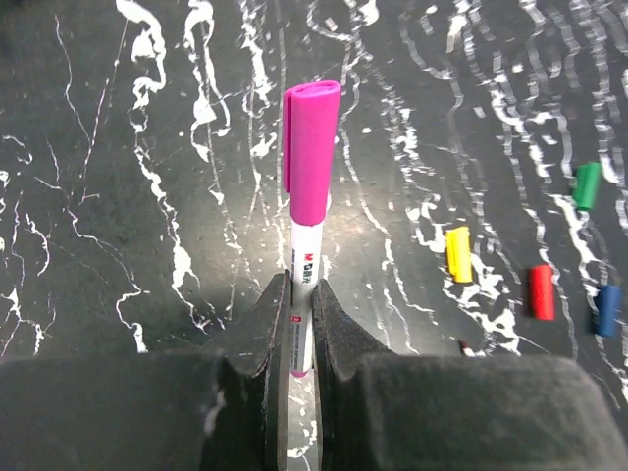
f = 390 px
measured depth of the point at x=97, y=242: 24.8 cm
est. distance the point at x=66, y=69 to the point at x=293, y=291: 23.7 cm
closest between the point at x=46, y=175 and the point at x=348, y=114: The point at x=46, y=175
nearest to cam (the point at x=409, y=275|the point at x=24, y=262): The point at x=24, y=262
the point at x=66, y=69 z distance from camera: 25.7 cm
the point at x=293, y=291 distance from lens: 14.0 cm
